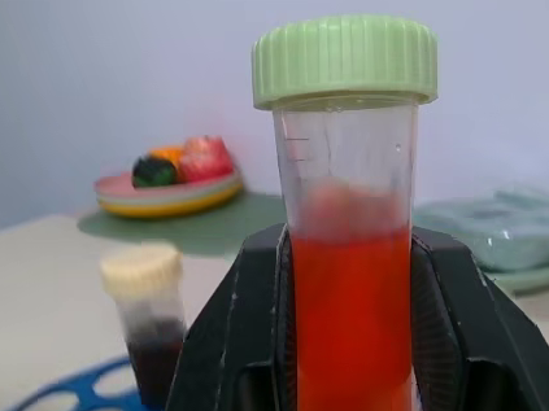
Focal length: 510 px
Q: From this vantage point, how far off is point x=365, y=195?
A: The depth of point x=365, y=195 is 8.2 cm.
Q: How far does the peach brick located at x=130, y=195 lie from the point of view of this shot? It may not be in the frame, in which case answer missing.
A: missing
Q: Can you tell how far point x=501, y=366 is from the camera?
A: The camera sees point x=501, y=366 at a depth of 6.1 cm.
